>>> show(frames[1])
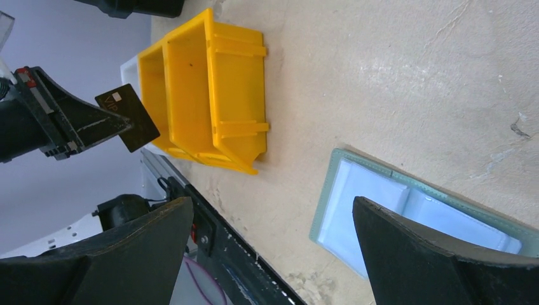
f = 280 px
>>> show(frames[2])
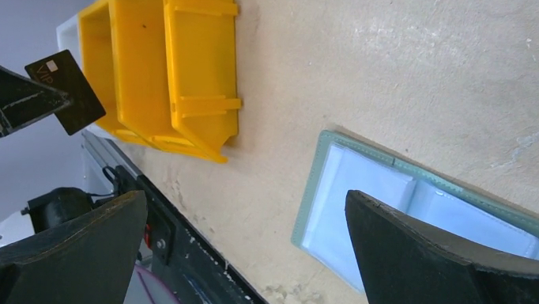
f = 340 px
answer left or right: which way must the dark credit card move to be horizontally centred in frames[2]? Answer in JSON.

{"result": "right"}

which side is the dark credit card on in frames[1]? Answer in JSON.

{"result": "left"}

